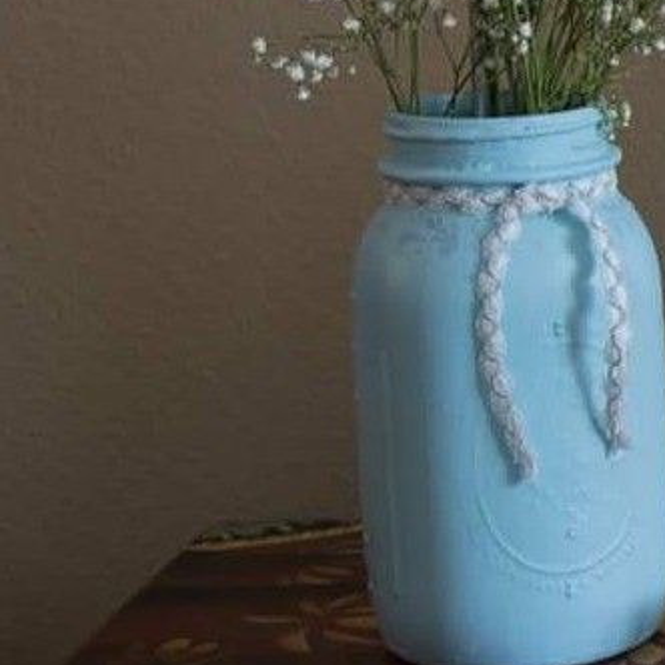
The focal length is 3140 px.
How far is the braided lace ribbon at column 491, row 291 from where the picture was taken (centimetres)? 93.9 cm
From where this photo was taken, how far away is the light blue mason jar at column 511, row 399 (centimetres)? 94.0 cm
